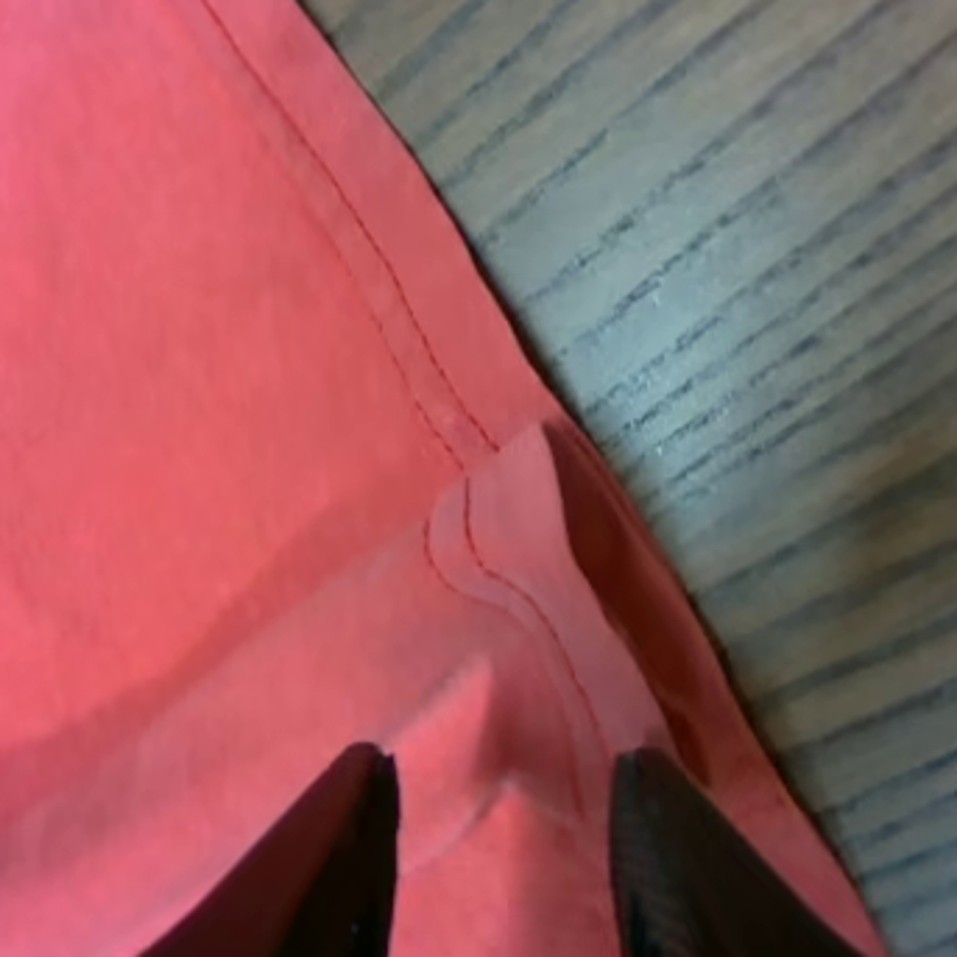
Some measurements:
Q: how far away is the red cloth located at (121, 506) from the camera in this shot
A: Approx. 15.9cm.
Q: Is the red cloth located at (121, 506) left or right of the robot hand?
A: Left.
